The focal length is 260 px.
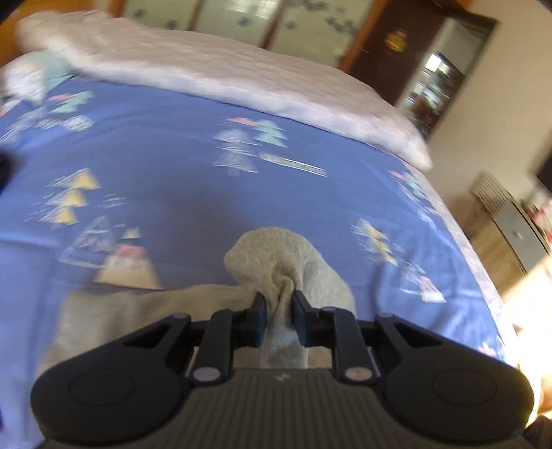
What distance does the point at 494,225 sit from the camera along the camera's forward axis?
1030mm

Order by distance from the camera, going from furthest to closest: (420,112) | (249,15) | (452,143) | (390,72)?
(420,112) > (390,72) > (452,143) > (249,15)

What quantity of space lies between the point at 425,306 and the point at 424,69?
286.0 centimetres

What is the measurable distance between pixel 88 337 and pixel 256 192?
1.232 feet

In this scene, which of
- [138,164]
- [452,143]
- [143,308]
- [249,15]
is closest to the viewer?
[143,308]

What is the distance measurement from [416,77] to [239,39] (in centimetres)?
185.2

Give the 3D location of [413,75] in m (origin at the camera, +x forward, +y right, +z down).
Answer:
(2.074, 1.385, -1.691)

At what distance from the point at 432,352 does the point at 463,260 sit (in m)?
0.768

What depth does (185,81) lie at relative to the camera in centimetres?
64.7

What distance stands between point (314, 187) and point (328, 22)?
6.179ft

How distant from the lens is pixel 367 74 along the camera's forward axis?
2065mm

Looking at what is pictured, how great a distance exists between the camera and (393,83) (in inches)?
85.48

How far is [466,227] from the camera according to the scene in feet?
4.975

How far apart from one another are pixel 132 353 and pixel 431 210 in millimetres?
912

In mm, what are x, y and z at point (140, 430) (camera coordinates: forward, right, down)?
(36, -30, 41)

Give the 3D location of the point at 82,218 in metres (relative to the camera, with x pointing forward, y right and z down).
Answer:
(0.289, -0.289, -0.026)

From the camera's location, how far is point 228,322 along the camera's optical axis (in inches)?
3.33

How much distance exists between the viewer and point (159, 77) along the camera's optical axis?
0.620 meters

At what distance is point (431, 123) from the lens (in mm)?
1943

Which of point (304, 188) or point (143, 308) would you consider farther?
point (304, 188)

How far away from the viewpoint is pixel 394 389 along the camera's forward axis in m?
0.051

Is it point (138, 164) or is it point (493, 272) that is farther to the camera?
point (493, 272)

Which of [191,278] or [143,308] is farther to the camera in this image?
[191,278]
